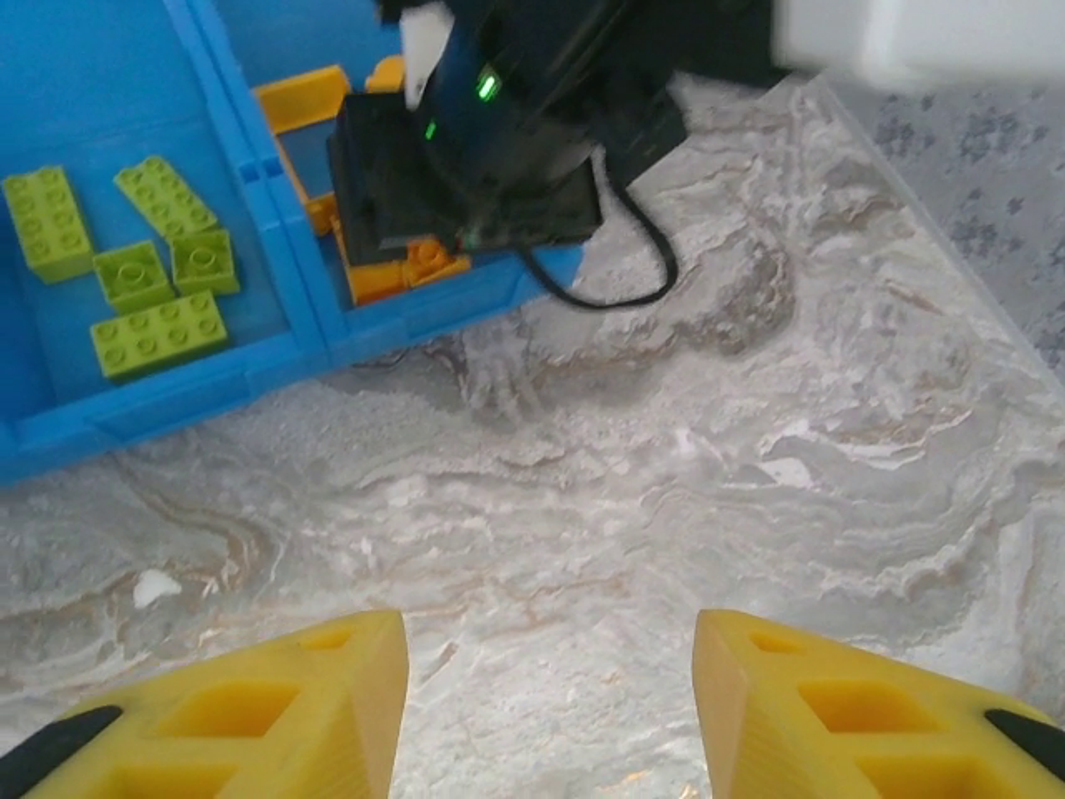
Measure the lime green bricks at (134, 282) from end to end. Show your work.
Actual span ≈ 3.7 cm
Edges: (123, 247), (143, 307)
Apparent span = √((143 − 123)² + (307 − 247)²) = 63 px
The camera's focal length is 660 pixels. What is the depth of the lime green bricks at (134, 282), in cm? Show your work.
Depth = focal length × actual span ÷ apparent span = 660 × 3.7 ÷ 63 = 38.8 cm
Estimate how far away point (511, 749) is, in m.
0.323
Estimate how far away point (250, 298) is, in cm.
38.8
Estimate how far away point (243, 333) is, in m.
0.379
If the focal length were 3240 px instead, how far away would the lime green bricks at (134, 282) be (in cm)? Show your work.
Depth = focal length × actual span ÷ apparent span = 3240 × 3.7 ÷ 63 = 190.3 cm
